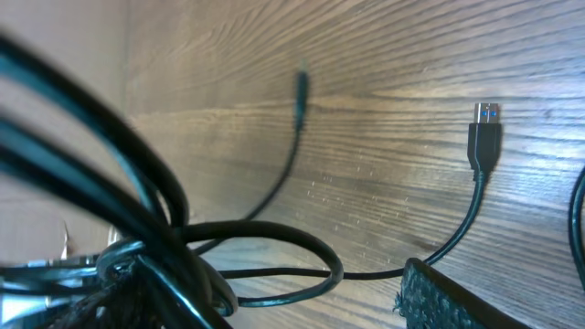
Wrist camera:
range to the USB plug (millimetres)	186
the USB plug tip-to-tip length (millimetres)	44
